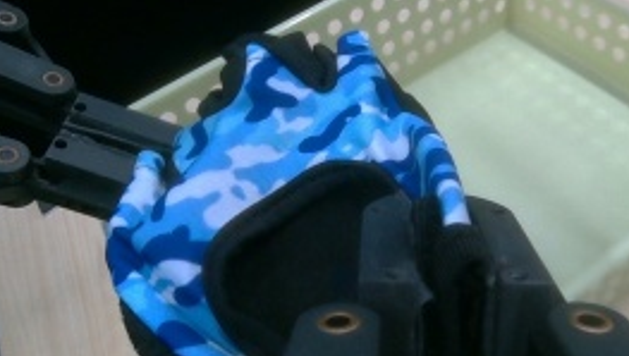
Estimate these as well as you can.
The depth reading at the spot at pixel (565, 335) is 0.061 m.
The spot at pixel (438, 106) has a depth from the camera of 0.335 m.
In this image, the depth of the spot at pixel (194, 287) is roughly 0.094 m.
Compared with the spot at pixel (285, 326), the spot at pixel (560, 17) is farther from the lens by 0.229 m.
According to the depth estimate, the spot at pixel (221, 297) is 0.089 m from the camera.
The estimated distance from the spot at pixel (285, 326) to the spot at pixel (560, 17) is 0.309 m.
